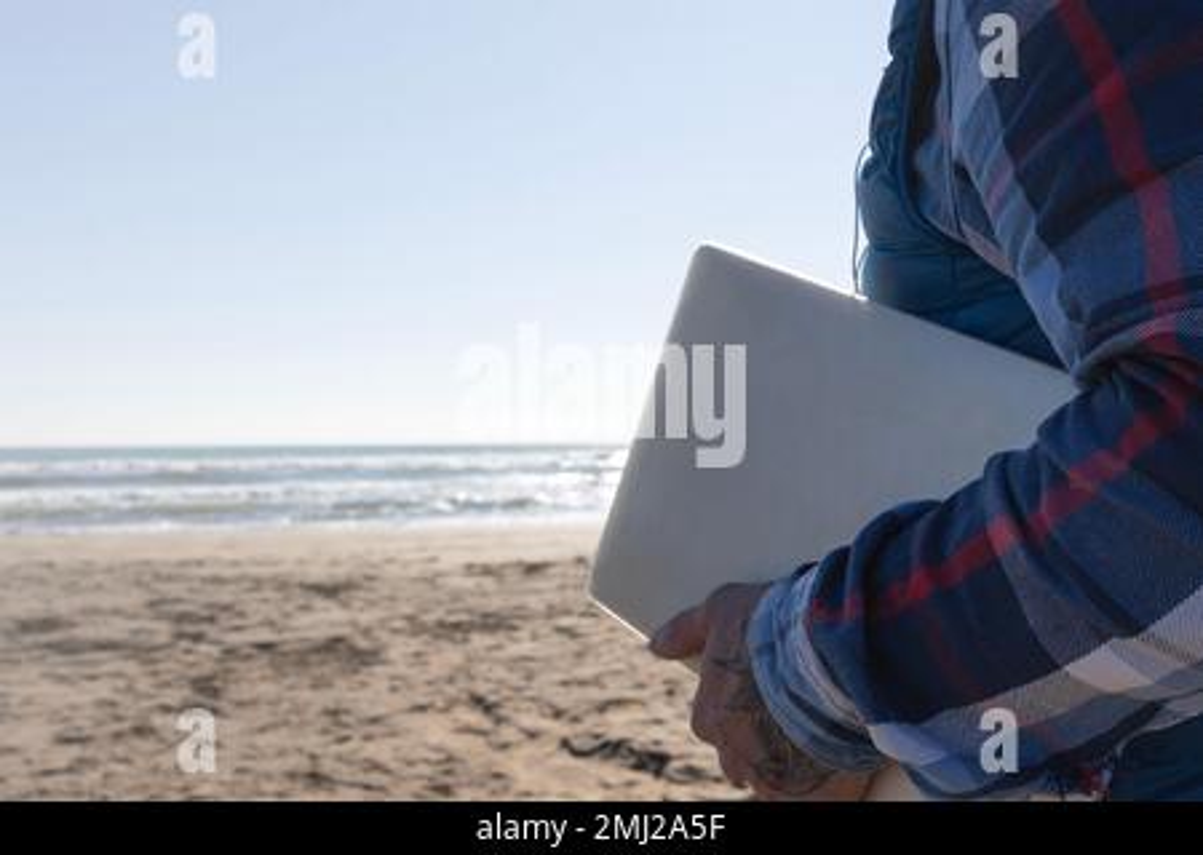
the silver laptop distance from lens	1.111 meters
the shirt cuff distance from lens	0.929 meters
the spot at column 835, row 412 distance from lens	1.101 meters
the spot at column 1108, row 172 distance from lens	0.805 meters
the spot at column 1116, row 78 distance from lens	0.807 meters
the spot at column 1022, row 196 distance from lens	0.843 meters
straight-line distance the silver laptop seen at column 800, row 431 to the shirt cuff seen at column 806, row 682	0.221 meters
